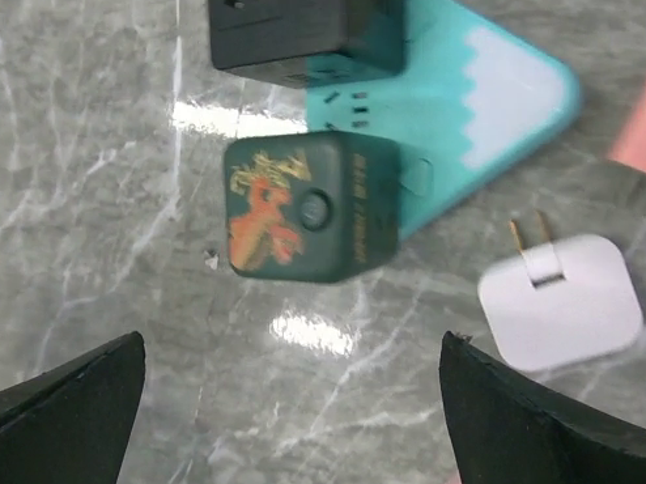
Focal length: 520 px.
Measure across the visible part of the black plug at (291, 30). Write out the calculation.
True span ≈ 7.7 cm
Endpoints: (211, 30), (403, 30)
Span in pixels = 403 - 211 = 192 px
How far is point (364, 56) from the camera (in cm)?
18.5
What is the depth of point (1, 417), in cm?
8.6
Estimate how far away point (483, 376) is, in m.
0.11
